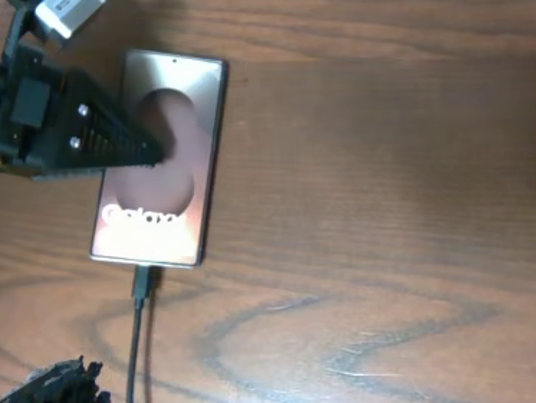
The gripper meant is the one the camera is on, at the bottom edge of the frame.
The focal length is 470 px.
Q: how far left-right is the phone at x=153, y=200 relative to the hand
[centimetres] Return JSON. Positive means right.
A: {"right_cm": -12.1}
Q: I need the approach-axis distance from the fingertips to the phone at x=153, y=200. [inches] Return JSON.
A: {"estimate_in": 9.8}
